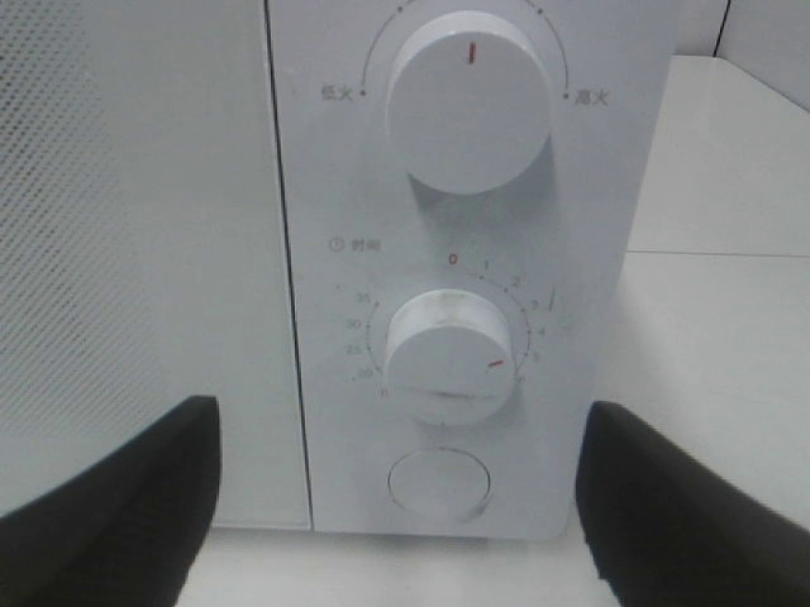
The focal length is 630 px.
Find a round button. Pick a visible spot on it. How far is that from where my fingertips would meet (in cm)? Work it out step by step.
Where the fingertips would meet: pixel (406, 445), depth ≈ 12.0 cm
Round button: pixel (439, 481), depth ≈ 21.9 cm
Forward = object depth − fingertip depth = 21.9 − 12.0 = 9.9 cm
Right of the fingertips ≈ 1.2 cm
Down from the fingertips ≈ 3.8 cm
Distance = √(forward² + right² + down²) = √(9.9² + 1.2² + 3.8²) = 10.7 cm
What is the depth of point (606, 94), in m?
0.15
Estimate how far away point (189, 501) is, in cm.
10.1
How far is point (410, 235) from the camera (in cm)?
17.0
